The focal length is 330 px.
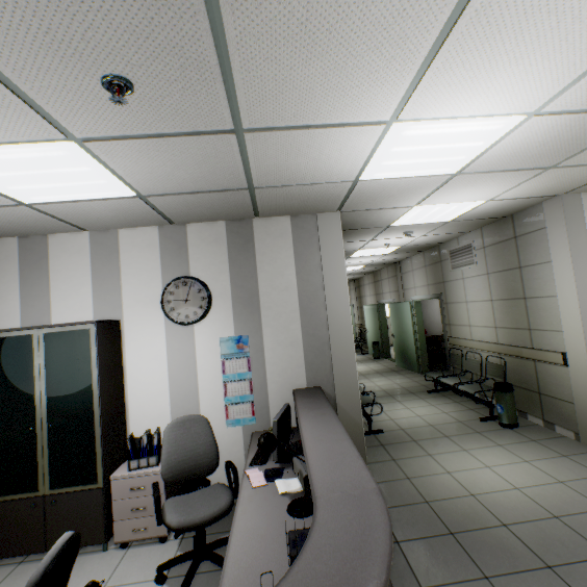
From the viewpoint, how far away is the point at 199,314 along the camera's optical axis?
13.0ft

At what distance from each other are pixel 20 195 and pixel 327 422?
123 inches

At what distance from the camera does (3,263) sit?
3.93 metres

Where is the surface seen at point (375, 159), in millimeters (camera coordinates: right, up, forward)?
(679, 1110, 2709)

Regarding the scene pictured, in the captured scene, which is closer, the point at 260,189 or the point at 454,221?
the point at 260,189

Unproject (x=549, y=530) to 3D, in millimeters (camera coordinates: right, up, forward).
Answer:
(2232, -2060, 2916)

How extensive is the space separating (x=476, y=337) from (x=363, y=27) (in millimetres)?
6474

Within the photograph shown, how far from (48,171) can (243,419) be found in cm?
305

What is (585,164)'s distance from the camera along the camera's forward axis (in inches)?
130

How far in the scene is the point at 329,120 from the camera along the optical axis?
2.07 metres

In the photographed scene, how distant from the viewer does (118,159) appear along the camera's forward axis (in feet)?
7.67

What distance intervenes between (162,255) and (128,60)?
2.75 metres

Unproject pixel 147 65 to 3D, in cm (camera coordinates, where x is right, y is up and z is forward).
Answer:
(-66, 104, 150)

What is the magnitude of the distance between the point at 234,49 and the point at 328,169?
147 centimetres

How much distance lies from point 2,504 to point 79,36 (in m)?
4.05

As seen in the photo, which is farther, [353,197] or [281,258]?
[281,258]

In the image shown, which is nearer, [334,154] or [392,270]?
[334,154]

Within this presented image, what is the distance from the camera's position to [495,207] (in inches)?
183

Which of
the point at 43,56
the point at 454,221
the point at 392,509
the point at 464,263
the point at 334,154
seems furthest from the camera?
the point at 464,263

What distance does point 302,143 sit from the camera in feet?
7.64

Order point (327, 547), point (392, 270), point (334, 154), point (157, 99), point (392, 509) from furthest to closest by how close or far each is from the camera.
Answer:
point (392, 270), point (392, 509), point (334, 154), point (157, 99), point (327, 547)

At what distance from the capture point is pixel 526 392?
211 inches

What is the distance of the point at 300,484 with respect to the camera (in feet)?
8.54
